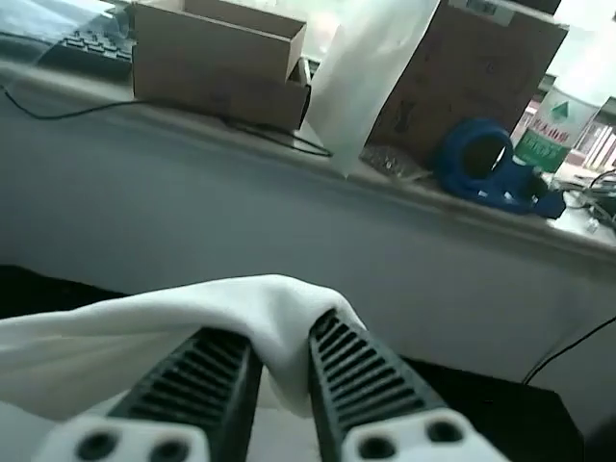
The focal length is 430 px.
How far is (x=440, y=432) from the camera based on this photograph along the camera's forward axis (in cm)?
7.8

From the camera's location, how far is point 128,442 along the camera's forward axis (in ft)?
0.234

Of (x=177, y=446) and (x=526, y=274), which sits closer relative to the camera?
(x=177, y=446)

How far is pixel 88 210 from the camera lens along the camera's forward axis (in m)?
0.551

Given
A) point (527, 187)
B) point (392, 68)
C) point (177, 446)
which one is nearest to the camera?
point (177, 446)

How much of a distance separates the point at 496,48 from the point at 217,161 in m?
0.337

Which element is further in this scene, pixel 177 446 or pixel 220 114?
pixel 220 114

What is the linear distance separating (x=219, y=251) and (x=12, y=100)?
28.7 cm

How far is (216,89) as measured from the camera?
0.478 meters

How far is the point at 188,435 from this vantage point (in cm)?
7.3

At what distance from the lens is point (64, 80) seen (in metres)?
0.478

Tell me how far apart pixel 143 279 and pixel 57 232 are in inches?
4.87

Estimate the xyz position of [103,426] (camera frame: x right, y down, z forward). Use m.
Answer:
(-0.037, 0.034, 0.075)

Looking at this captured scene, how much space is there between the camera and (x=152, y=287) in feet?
2.020

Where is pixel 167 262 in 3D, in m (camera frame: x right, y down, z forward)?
(-0.206, 0.042, 0.593)

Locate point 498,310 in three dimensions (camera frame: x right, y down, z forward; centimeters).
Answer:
(25.5, 11.3, 62.2)

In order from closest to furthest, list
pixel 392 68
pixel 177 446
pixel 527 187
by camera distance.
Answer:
pixel 177 446, pixel 392 68, pixel 527 187

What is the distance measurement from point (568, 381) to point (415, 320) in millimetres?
282

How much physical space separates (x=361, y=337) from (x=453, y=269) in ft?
1.675

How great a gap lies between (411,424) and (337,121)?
45.6 centimetres

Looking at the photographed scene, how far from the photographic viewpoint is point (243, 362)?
101 millimetres

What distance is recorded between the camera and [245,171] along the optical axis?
51.5 cm
